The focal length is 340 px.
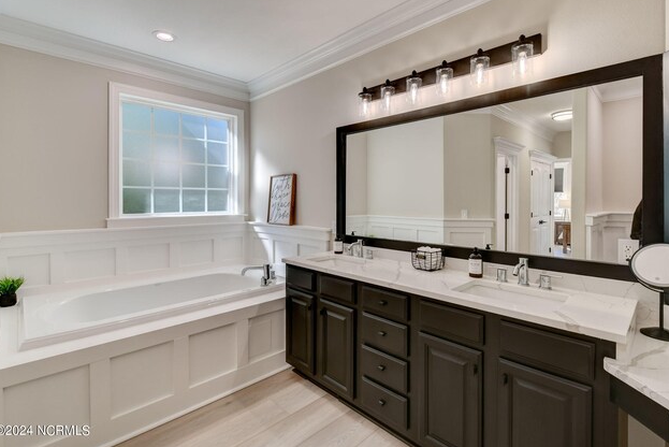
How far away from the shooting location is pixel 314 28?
8.52ft

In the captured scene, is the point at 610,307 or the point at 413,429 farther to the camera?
the point at 413,429

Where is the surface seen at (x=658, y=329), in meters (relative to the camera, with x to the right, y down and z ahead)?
(1.28, 0.42, 1.31)

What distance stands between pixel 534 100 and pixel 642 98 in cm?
45

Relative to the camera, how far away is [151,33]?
2688 millimetres

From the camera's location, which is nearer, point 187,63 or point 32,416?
point 32,416

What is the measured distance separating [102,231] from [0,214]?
25.9 inches

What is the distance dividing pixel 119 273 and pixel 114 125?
1.35 m

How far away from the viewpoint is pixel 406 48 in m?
2.36

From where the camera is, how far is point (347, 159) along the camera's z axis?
2.82 m

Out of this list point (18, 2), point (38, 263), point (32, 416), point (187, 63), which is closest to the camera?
point (32, 416)

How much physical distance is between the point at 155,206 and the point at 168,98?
3.61ft

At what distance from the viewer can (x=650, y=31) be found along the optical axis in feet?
4.73

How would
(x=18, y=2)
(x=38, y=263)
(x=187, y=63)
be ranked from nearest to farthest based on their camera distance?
(x=18, y=2) < (x=38, y=263) < (x=187, y=63)

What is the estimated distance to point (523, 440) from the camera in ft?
4.58

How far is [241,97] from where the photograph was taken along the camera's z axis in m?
3.90

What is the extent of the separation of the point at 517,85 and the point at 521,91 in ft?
0.19

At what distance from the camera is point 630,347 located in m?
1.23

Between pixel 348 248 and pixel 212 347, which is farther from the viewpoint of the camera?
pixel 348 248

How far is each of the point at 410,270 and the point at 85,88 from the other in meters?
3.10

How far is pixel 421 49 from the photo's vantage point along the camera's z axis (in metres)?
2.27

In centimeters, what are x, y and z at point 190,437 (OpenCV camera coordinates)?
(-84, 126, 198)

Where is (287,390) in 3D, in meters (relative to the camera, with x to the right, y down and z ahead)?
(-0.34, 1.22, 2.46)
